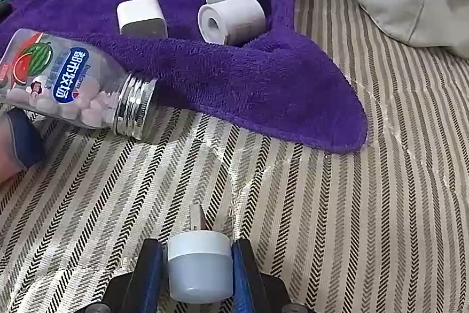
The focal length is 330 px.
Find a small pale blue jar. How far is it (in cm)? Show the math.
Pixel: (199, 273)
Edge pixels: (167, 254), (231, 254)
Apparent span = 231 - 167 = 64 px
True span ~ 2.2 cm
Depth = focal length * true span / apparent span = 330 * 2.2 / 64 = 11.3 cm
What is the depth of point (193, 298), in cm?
10.4
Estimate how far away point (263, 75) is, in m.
0.138
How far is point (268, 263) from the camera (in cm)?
12.5
